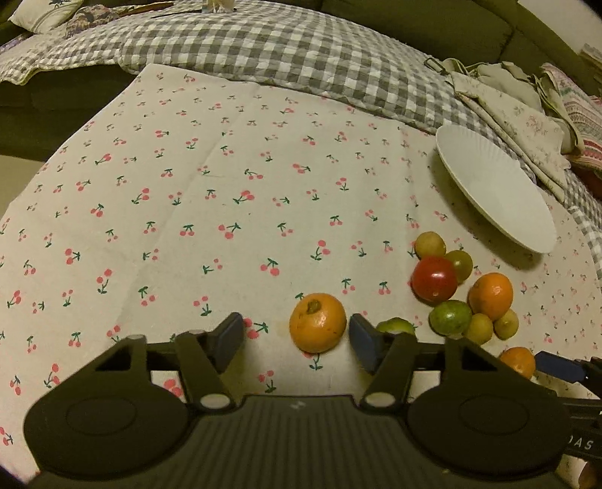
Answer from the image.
What's the depth to the cherry-print cloth at column 210, row 210? Answer: About 21.1 cm.
What's the depth to the orange at column 318, row 322? Answer: About 15.2 cm.
What's the actual width across the orange at column 318, row 322? Answer: That'd be about 3.3 cm.
